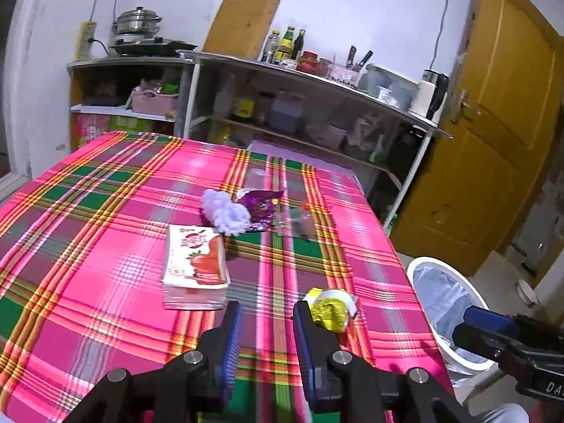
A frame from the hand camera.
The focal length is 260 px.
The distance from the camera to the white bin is 0.432m.
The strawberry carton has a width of 0.050m.
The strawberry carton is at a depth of 0.186m.
